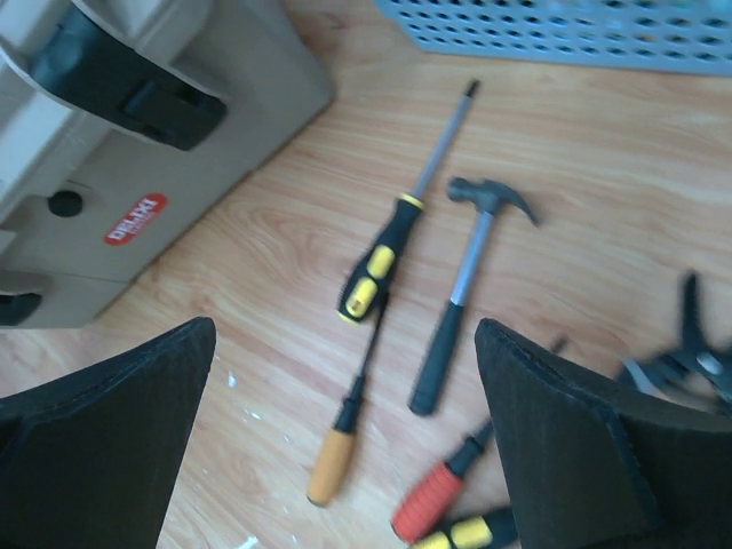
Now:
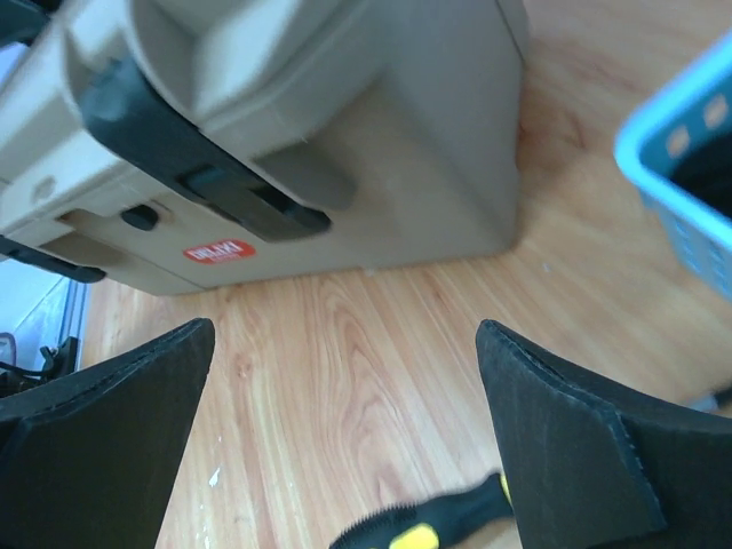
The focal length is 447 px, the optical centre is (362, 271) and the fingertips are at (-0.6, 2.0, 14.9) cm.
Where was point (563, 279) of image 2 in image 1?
[373, 97]
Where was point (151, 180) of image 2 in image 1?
[97, 121]
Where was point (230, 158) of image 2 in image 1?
[157, 67]
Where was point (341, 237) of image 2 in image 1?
[229, 141]
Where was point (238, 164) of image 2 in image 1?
[162, 70]
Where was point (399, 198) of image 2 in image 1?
[257, 82]
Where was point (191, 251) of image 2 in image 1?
[111, 232]
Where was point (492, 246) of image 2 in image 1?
[324, 101]
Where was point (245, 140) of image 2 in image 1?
[165, 46]
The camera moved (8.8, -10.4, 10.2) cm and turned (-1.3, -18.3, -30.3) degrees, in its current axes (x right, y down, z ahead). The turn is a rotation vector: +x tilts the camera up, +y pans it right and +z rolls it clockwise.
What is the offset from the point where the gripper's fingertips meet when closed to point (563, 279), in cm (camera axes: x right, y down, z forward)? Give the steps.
In image 1: (373, 97)
Lens distortion: small
With the camera's turn undone = (373, 97) rotated by (1.3, 18.3, 30.3) degrees = (618, 140)
Parallax in y = 140 - 279 = -139 px
Pixels from centre = 140 - 271 = -131 px
Depth = (focal length * move down - pixels from centre * move ahead) / parallax = (447 * (-10.4) - (-131) * 10.2) / (-139) = (-4648.8 - (-1336.2)) / (-139) = -3312.6 / (-139) = 23.8 cm
Right of the camera = (x - centre x) * depth / focal length = (563 - 362) * 23.8 / 447 = 10.7 cm
Down from the camera = (y - centre y) * depth / focal length = (279 - 271) * 23.8 / 447 = 0.4 cm
Offset = (right, down, depth) - fingertips = (10.7, 0.4, 23.8) - (-0.6, 2.0, 14.9) = (11.3, -1.6, 8.9) cm
Between the fingers? no
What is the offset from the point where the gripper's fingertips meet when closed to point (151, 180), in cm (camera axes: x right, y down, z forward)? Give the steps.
In image 1: (97, 121)
Lens distortion: small
With the camera's turn undone = (97, 121) rotated by (1.3, 18.3, 30.3) degrees = (357, 55)
Parallax in x = 357 - 151 = 206 px
Pixels from centre = 357 - 362 = -5 px
Depth = (focal length * move right - pixels from centre * move ahead) / parallax = (447 * 8.8 - (-5) * 10.2) / 206 = (3933.6 - (-51)) / 206 = 3984.6 / 206 = 19.3 cm
Right of the camera = (x - centre x) * depth / focal length = (151 - 362) * 19.3 / 447 = -9.1 cm
Down from the camera = (y - centre y) * depth / focal length = (180 - 271) * 19.3 / 447 = -3.9 cm
Offset = (right, down, depth) - fingertips = (-9.1, -3.9, 19.3) - (-0.6, 2.0, 14.9) = (-8.5, -5.9, 4.4) cm
Between the fingers? no
